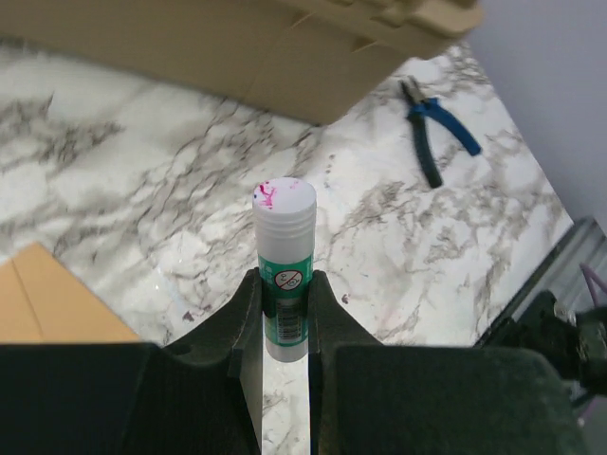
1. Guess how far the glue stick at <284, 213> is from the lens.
10.7 centimetres
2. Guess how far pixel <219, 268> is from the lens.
32.6 centimetres
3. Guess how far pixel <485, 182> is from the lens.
53.2 centimetres
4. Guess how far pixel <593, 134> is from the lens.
56.7 centimetres
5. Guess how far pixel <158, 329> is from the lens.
29.1 centimetres
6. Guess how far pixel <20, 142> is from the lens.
28.1 centimetres
